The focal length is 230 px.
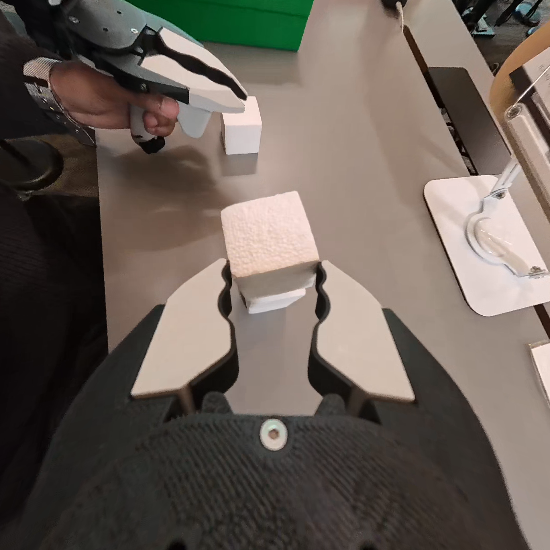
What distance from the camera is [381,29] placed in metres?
0.471

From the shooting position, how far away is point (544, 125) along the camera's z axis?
229 millimetres

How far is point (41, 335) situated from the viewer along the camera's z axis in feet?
0.833

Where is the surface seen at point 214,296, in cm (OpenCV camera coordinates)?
(-2.6, 0.9, 9.7)

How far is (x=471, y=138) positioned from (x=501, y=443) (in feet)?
1.618

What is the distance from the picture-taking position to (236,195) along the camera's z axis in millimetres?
323

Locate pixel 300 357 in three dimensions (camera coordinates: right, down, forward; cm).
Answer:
(3.1, 9.9, 28.0)

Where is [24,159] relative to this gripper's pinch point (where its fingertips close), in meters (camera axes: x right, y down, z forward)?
(-1.035, -0.468, 0.807)

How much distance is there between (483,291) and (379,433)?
0.406 m

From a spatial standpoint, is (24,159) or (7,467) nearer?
(7,467)

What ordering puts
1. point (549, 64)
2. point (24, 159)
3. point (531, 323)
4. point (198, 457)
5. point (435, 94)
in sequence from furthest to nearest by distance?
point (24, 159) → point (435, 94) → point (531, 323) → point (549, 64) → point (198, 457)

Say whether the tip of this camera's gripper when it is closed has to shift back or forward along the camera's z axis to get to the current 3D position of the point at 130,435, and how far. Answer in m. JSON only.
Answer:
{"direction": "back", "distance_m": 0.093}

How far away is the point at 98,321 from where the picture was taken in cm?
31.6

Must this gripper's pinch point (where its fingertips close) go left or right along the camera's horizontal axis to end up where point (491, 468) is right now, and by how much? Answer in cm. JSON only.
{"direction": "right", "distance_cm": 4.7}

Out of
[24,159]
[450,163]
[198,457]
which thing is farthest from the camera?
[24,159]

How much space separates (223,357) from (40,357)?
1.010 ft

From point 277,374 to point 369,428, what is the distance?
0.768 feet

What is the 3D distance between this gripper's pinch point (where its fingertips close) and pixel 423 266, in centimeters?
29.4

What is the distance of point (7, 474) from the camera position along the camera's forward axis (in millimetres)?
241

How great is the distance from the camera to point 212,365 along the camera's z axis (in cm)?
6.9

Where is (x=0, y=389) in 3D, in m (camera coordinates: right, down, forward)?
(-0.267, 0.111, 0.225)

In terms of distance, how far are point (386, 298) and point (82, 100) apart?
408mm

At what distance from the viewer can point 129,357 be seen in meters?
0.071

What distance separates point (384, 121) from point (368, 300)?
1.455ft

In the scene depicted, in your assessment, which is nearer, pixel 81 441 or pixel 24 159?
pixel 81 441

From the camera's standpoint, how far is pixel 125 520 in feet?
0.128
